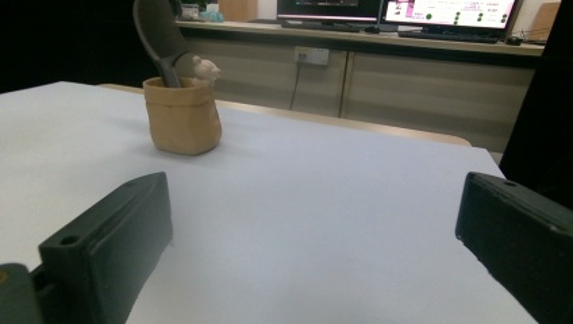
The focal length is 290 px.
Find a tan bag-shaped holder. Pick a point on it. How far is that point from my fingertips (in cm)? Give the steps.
Where the fingertips would meet: pixel (309, 178), depth ≈ 11.2 cm
Tan bag-shaped holder: pixel (185, 130), depth ≈ 32.6 cm
Ahead = object depth - fingertip depth = 32.6 - 11.2 = 21.4 cm
Right of the fingertips ≈ -12.0 cm
Down from the fingertips ≈ -4.1 cm
Total distance = sqrt(ahead^2 + right^2 + down^2) = sqrt(21.4^2 + (-12.0)^2 + (-4.1)^2) = 24.9 cm
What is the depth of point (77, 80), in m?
1.411
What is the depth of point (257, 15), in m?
2.388
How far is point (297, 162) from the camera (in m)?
0.337
